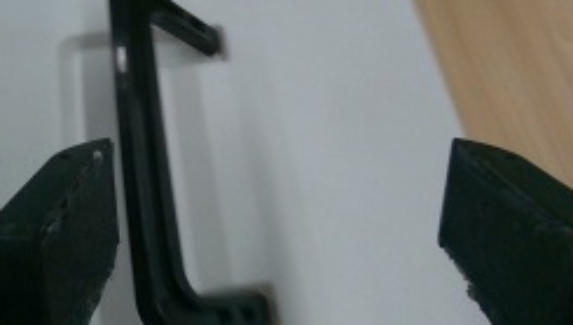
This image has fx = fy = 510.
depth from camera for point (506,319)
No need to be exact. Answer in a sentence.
I'd estimate 8 cm.

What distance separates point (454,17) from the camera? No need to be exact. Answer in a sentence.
It's 41 cm away.

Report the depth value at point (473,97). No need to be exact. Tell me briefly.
About 39 cm.

